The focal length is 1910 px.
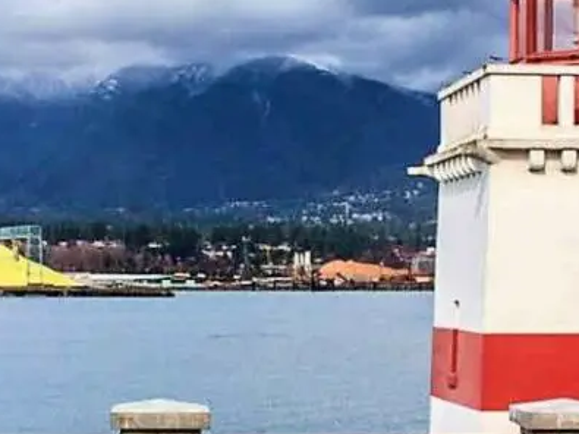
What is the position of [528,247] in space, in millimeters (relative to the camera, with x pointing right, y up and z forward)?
(2524, -318, 20228)

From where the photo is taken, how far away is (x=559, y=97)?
20.2 metres

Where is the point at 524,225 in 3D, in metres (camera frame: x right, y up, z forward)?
(2.48, -0.09, 20.22)

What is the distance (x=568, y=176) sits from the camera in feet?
66.4

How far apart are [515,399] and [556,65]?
3.63 m

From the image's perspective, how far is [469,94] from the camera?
70.2 feet

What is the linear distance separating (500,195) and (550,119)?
0.96 m

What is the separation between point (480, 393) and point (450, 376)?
150cm

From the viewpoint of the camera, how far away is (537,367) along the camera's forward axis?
20.1 meters

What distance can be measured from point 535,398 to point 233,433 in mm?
39573

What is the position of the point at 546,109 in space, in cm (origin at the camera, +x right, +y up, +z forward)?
(271, 114, 2026)

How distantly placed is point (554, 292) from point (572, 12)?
10.7 feet

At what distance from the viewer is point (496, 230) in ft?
66.4

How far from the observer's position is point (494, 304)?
2026 centimetres

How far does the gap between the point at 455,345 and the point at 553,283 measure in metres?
1.74

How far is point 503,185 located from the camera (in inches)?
796

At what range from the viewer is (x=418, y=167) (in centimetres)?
2397

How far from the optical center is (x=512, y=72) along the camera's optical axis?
20196mm
